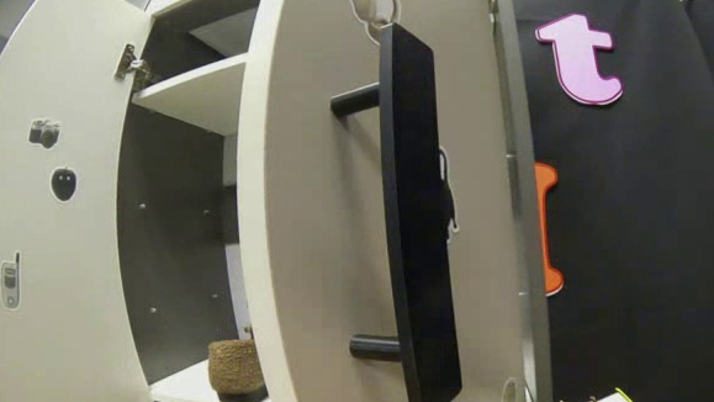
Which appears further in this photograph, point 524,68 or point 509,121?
point 524,68

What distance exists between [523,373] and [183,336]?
52.9 centimetres

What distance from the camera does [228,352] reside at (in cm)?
39.7

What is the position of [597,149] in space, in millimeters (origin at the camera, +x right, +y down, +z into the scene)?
(495, -139, 712)

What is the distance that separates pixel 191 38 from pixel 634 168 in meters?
0.936

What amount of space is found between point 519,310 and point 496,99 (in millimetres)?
208

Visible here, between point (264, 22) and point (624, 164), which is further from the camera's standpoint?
point (624, 164)

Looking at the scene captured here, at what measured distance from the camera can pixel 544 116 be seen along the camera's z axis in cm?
75.5

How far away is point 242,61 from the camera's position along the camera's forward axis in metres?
0.480

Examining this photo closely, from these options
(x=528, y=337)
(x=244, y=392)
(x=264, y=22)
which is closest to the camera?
(x=264, y=22)

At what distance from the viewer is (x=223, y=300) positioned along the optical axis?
71.0cm

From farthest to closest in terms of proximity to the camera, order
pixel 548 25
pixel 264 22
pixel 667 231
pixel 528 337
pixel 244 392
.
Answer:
pixel 548 25 → pixel 667 231 → pixel 244 392 → pixel 528 337 → pixel 264 22

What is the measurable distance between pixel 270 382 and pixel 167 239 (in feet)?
1.798

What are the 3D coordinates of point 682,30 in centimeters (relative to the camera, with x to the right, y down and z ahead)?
(78.7, -57.3, 68.4)

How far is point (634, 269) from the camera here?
0.650 m

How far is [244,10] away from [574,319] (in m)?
0.916

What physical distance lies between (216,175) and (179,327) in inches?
12.78

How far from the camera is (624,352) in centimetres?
62.7

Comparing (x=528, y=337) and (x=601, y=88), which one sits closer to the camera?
(x=528, y=337)

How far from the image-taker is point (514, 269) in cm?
29.8

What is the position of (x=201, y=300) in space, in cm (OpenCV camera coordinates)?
(-28.9, 18.3, 64.6)

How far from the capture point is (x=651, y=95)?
691mm

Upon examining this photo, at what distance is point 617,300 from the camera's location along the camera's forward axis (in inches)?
25.68
